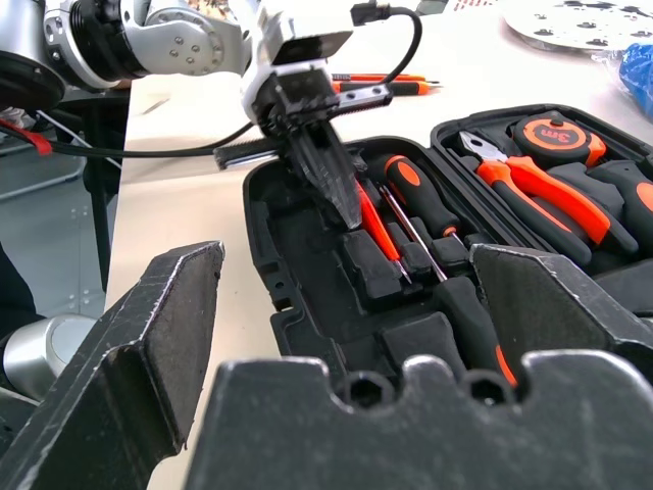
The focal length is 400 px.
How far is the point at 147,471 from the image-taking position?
0.211 ft

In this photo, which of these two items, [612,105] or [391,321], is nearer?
[391,321]

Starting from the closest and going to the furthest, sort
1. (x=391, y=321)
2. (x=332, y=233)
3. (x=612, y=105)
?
1. (x=391, y=321)
2. (x=332, y=233)
3. (x=612, y=105)

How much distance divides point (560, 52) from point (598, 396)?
0.596m

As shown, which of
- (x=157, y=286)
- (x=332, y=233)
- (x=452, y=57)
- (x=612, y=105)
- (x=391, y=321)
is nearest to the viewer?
(x=157, y=286)

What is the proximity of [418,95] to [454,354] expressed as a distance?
331 millimetres

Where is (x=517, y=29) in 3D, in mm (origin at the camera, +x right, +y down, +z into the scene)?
(268, -292, 551)

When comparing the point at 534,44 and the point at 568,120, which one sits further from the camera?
the point at 534,44

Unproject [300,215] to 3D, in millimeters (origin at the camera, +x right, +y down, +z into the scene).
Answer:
(-16, -18, 278)

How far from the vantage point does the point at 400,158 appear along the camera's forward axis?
0.985ft

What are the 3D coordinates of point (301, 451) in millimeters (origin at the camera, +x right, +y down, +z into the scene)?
(-2, 21, 40)

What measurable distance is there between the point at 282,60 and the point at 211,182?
0.137 metres

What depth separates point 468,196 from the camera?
0.257 m

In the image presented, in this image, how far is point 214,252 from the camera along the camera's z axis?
0.100 m

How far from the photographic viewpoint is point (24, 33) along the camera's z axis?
0.269 meters

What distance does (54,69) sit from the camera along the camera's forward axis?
0.288 metres

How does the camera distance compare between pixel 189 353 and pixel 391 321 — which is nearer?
pixel 189 353

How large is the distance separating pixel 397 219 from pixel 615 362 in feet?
0.707

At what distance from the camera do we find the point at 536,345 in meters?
0.076

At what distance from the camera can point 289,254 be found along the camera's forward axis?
0.251 m

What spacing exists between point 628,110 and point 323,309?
389 mm

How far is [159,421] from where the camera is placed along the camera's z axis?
0.211 feet

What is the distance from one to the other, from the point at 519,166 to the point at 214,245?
248 mm
